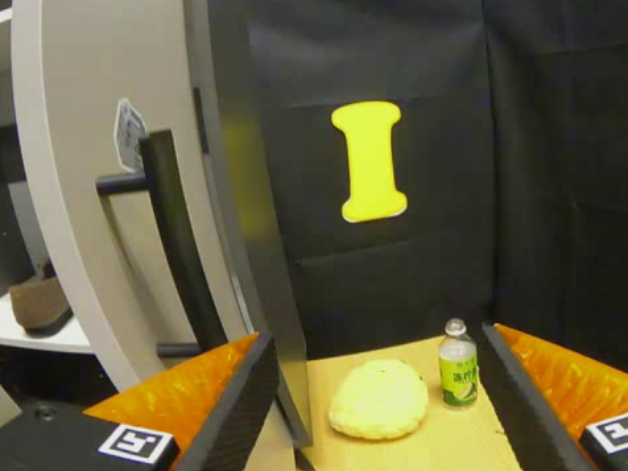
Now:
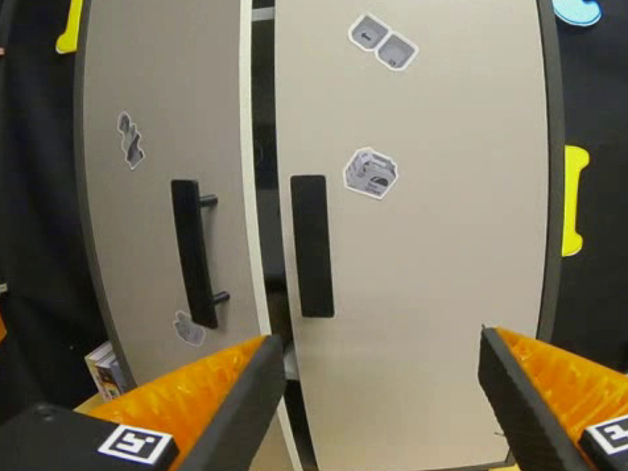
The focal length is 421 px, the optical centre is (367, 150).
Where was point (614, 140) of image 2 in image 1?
[429, 92]
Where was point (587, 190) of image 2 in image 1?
[403, 146]
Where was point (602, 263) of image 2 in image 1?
[436, 221]
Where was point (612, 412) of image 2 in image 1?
on the gripper
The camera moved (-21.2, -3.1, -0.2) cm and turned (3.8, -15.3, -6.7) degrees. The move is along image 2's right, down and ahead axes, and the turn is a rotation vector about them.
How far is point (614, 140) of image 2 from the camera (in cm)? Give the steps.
Same point in image 1: (429, 92)
Lens distortion: too large to triangulate
Depth by eye ~ 98.5 cm
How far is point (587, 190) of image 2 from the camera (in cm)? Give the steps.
Same point in image 1: (403, 146)
Lens distortion: too large to triangulate
Depth by eye ~ 98.6 cm
